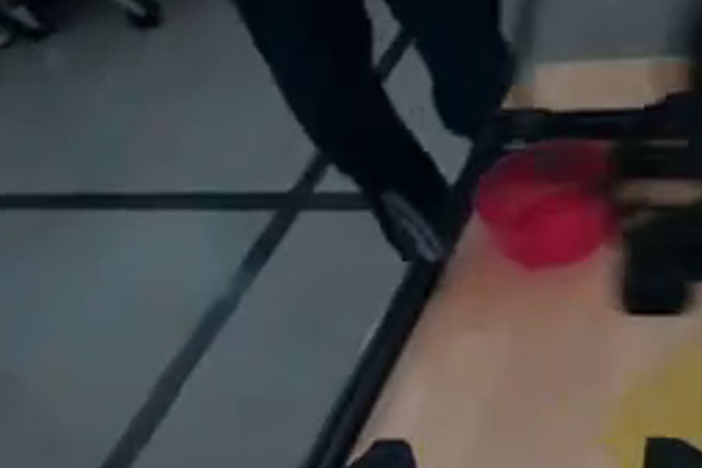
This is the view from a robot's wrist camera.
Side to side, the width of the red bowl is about 0.112 m.
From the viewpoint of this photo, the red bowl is 0.753 m away.
